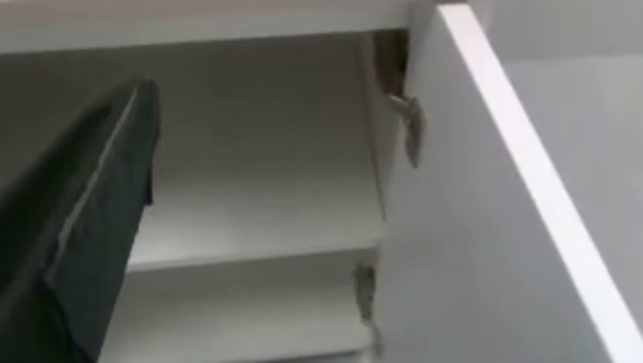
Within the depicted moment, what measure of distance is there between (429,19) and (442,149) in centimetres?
8.3

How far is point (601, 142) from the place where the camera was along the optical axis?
3.974 ft

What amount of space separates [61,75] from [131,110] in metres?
0.710

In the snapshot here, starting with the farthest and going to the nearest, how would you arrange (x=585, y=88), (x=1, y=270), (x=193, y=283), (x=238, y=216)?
(x=585, y=88), (x=193, y=283), (x=238, y=216), (x=1, y=270)

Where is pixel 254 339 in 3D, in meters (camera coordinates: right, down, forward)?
(-0.080, 0.191, 0.931)

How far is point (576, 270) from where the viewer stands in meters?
0.315

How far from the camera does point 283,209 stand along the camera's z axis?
0.705 meters

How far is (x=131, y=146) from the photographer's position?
0.111 m

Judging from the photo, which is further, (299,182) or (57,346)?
(299,182)

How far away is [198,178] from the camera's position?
0.720 m

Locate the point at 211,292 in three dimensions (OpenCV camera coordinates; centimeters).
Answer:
(-13.5, 13.7, 95.3)

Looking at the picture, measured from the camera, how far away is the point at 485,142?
0.367m

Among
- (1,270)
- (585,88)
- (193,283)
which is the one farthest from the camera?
(585,88)

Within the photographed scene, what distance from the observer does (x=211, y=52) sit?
0.791 meters

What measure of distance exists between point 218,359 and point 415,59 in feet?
1.937

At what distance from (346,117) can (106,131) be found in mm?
646

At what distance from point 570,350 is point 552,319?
0.056 feet

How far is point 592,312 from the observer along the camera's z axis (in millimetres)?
306

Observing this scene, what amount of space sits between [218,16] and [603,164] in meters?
0.962

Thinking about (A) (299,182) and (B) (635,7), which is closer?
(A) (299,182)

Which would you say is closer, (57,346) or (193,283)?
(57,346)

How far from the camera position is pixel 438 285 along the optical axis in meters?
0.537

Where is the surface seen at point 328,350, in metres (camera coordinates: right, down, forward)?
(0.010, 0.207, 0.933)
